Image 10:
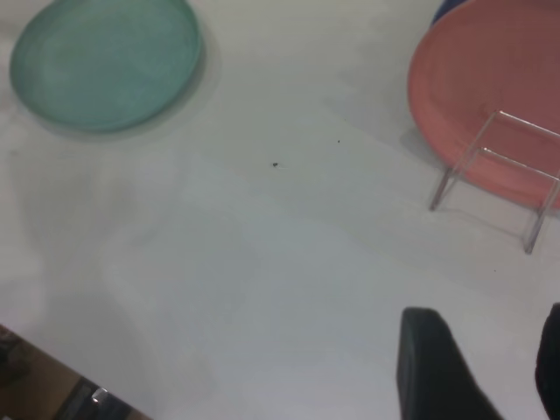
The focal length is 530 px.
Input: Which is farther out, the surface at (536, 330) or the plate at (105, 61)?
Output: plate at (105, 61)
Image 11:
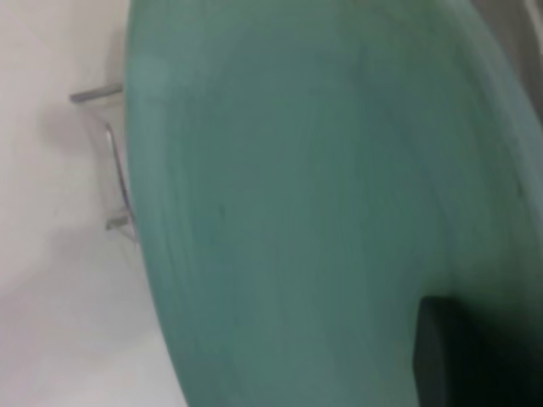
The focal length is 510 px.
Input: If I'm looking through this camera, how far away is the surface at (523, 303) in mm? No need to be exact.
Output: 107
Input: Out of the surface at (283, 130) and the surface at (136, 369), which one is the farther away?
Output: surface at (136, 369)
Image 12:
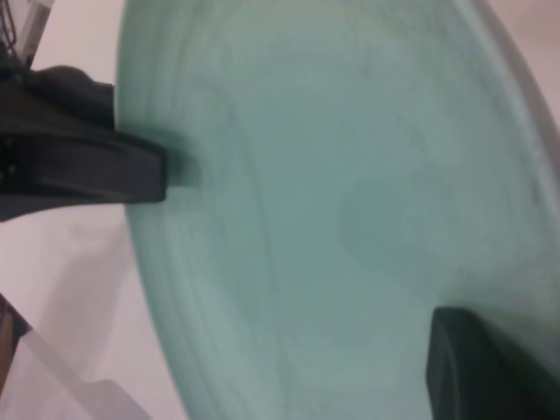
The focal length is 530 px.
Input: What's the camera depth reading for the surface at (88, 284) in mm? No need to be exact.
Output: 562
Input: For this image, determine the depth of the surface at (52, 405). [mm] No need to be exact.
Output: 1307
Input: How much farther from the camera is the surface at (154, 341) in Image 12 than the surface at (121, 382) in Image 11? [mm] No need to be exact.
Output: 79
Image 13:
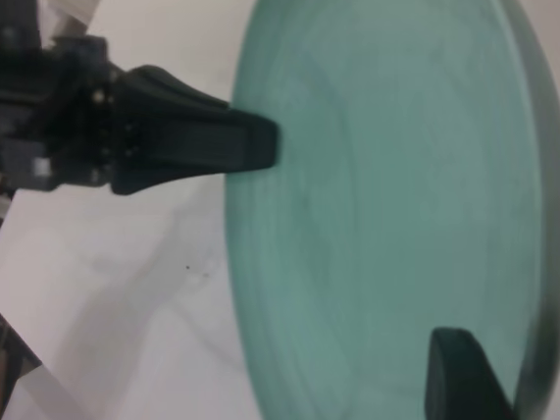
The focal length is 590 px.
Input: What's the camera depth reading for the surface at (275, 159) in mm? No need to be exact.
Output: 307
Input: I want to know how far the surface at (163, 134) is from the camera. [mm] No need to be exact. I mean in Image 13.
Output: 298
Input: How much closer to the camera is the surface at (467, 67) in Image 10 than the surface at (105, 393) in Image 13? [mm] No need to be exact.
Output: 126
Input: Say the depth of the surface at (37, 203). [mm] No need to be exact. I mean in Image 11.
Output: 341
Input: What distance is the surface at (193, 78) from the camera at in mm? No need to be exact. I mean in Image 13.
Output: 632
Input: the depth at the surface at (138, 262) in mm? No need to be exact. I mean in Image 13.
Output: 588
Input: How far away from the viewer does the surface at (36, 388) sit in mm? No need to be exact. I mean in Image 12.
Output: 1374
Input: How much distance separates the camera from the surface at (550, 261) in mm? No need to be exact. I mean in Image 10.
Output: 444
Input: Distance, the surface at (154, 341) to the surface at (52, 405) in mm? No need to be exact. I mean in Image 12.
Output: 1017
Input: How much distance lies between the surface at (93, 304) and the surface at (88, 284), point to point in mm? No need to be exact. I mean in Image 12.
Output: 28
